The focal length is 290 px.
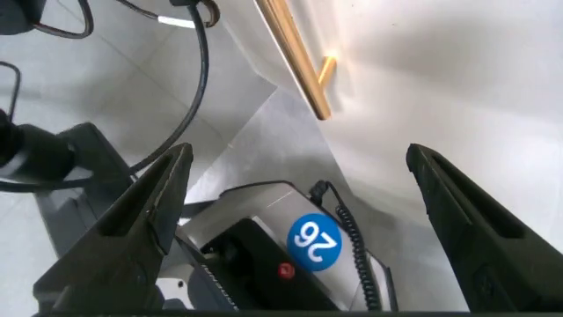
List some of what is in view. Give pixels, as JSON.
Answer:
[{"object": "handle", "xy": [295, 61]}]

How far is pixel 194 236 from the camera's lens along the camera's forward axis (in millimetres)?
631
